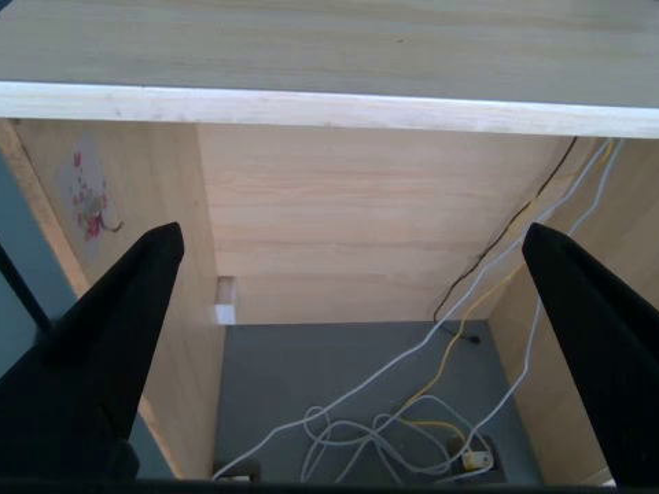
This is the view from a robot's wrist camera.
### What's the distance from my viewpoint to the spot at (431, 345) (mm)? Format: JSON
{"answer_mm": 1186}

### What's the distance from my viewpoint to the spot at (284, 85) (mm)? Format: JSON
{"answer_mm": 230}

### What's the distance from my viewpoint to the spot at (507, 213) (mm)? Format: JSON
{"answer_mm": 973}

### What's the distance from my viewpoint to the spot at (306, 261) (mm)? Format: JSON
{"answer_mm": 1029}

### What's the distance from my viewpoint to the spot at (349, 406) (mm)? Format: JSON
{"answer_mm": 1071}

### What's the distance from my viewpoint to the spot at (175, 346) (mm)? Format: JSON
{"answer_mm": 628}

